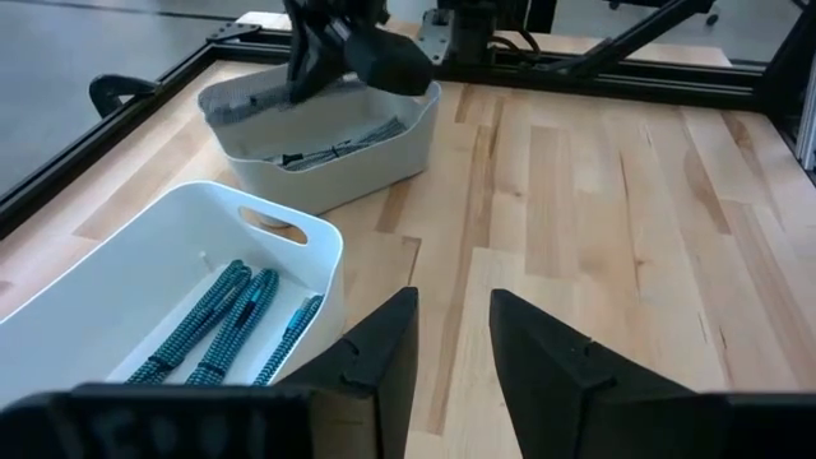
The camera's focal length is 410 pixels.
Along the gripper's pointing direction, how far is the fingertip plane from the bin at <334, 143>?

Estimated 36.3 centimeters.

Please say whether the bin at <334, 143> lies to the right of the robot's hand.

no

